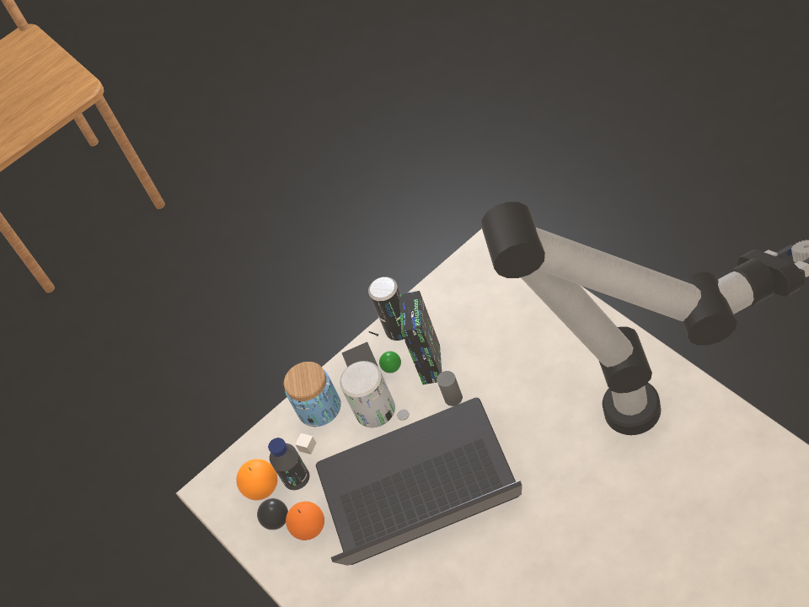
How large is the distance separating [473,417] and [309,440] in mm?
291

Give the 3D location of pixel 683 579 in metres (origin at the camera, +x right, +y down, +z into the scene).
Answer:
(0.432, 0.427, 2.075)

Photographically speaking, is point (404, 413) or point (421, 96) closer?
point (404, 413)

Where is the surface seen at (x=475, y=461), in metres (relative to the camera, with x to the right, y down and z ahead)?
(0.121, 0.267, 2.270)

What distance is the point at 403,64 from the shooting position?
385.9 centimetres

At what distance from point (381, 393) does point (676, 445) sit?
0.504 metres

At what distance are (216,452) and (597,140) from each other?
1.274 meters

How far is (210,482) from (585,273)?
34.09 inches

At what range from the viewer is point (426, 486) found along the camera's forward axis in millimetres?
2263

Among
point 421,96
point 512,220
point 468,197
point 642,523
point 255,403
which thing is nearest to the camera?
point 512,220

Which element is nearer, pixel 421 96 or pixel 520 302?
pixel 520 302

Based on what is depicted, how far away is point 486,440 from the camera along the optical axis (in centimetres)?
229.0

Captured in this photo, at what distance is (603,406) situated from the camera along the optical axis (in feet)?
7.383

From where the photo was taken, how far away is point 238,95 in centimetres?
394.5

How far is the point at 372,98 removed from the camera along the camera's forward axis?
12.487 ft

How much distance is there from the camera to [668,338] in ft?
10.181

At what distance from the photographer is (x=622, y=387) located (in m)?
2.134
